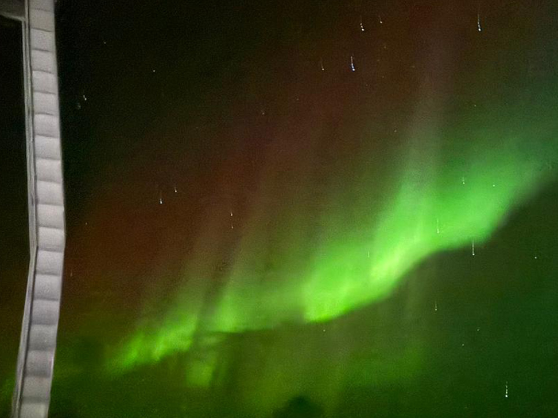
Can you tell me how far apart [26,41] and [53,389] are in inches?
176

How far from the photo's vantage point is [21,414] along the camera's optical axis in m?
4.53

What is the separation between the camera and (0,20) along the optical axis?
693 cm

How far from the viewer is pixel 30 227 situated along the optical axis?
16.0 ft

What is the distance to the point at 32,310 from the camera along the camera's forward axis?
186 inches

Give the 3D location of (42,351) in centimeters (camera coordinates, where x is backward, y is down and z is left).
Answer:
(-471, 90, 146)

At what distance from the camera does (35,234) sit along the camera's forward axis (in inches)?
191

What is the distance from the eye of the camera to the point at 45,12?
564 cm

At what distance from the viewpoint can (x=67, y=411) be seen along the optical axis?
27.9 feet

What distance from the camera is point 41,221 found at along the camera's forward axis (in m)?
4.91

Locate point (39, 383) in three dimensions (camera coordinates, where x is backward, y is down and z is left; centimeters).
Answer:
(-461, 108, 144)

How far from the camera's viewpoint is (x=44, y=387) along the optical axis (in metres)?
4.61

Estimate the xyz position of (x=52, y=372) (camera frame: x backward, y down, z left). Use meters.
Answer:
(-4.62, 1.01, 1.37)
